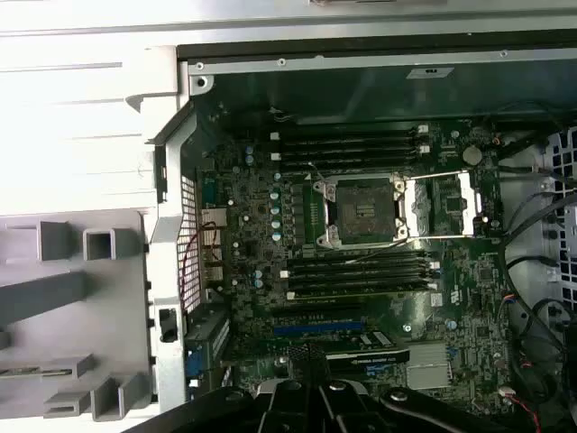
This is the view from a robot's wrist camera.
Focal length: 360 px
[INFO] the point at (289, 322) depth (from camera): 0.36 m
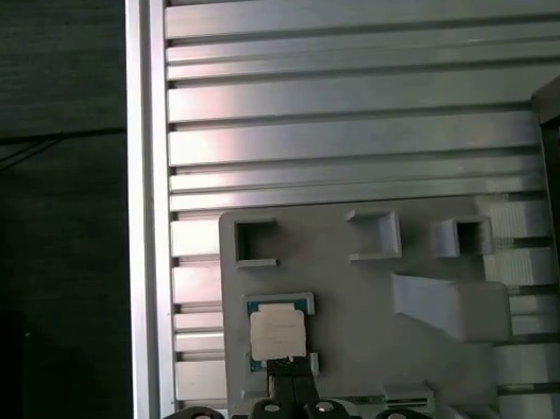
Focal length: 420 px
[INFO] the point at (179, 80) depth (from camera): 0.38 m
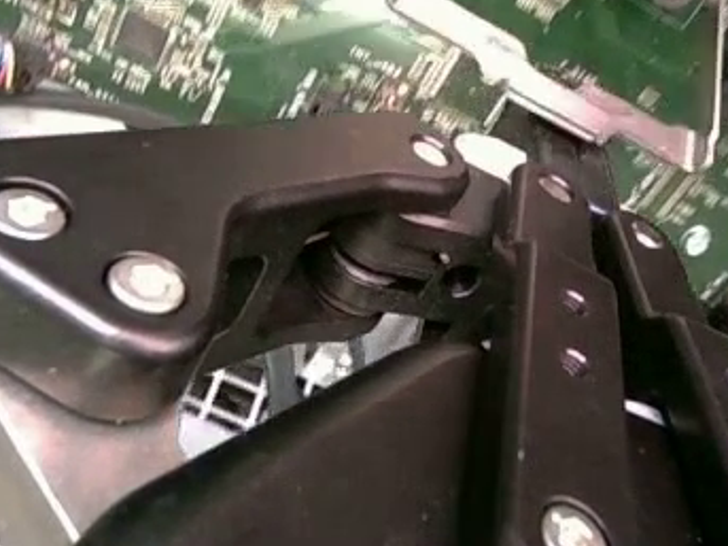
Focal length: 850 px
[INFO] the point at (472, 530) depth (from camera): 0.07 m
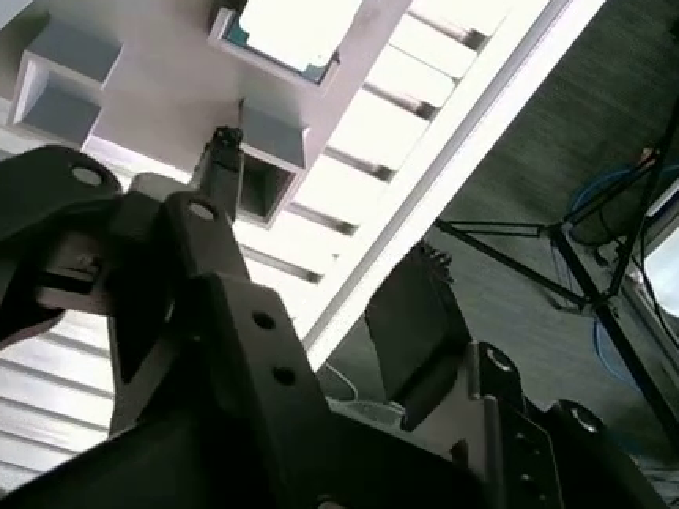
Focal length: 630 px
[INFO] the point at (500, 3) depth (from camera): 0.29 m
